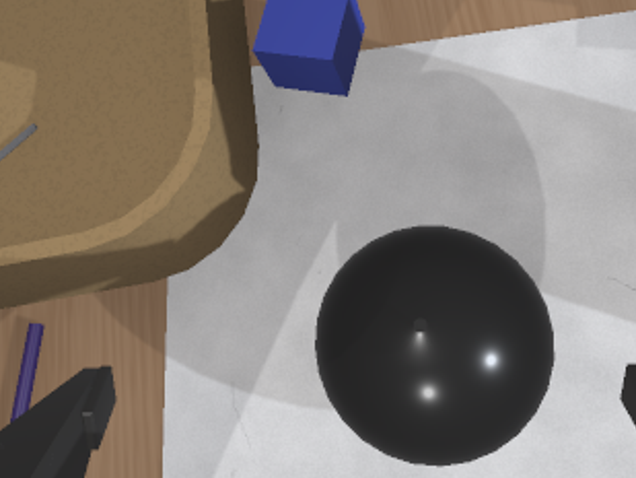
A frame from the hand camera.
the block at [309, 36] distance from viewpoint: 26 centimetres.
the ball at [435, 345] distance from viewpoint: 19 centimetres.
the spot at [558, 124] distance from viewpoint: 26 centimetres.
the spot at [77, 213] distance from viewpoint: 29 centimetres.
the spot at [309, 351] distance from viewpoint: 26 centimetres.
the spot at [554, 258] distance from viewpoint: 25 centimetres.
